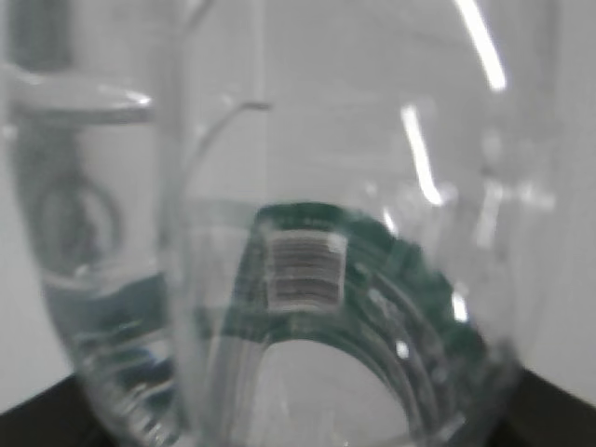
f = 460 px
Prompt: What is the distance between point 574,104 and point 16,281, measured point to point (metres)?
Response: 0.373 metres

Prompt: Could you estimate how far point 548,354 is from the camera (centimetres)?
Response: 24.4 centimetres

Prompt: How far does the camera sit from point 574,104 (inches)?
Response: 9.9 inches

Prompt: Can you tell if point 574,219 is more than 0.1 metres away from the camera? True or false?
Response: true

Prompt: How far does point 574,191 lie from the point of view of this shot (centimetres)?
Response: 24.6 centimetres

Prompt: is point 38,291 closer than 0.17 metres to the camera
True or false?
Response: false

